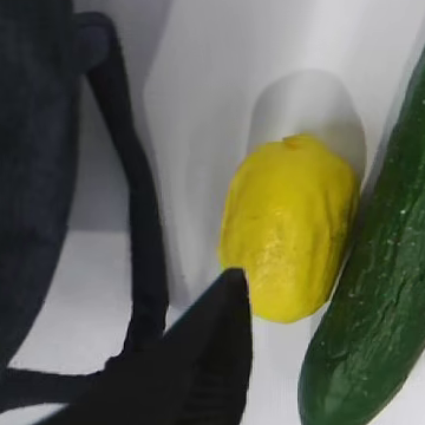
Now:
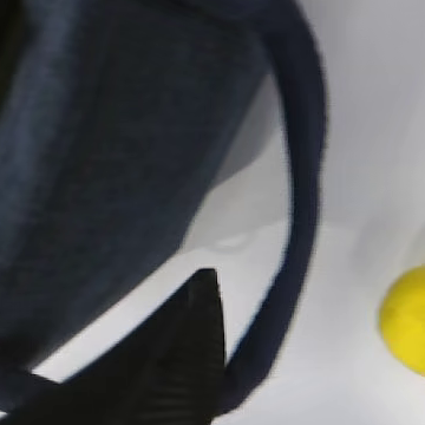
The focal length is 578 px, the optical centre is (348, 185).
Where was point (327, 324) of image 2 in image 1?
[108, 236]
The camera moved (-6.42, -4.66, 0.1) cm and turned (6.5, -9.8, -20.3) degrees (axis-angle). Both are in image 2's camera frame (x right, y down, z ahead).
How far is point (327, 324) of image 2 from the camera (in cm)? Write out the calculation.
Same point in image 1: (108, 236)
Lens distortion: small
Corrected for the turn = (108, 236) rotated by (-6.5, 9.8, 20.3) degrees = (200, 231)
Parallax in x = 200 - 327 = -127 px
Pixels from centre = 200 - 348 = -148 px
Depth = (focal length * move right - pixels from centre * move ahead) / parallax = (578 * (-6.42) - (-148) * 0.1) / (-127) = (-3710.76 - (-14.8)) / (-127) = -3695.96 / (-127) = 29.1 cm
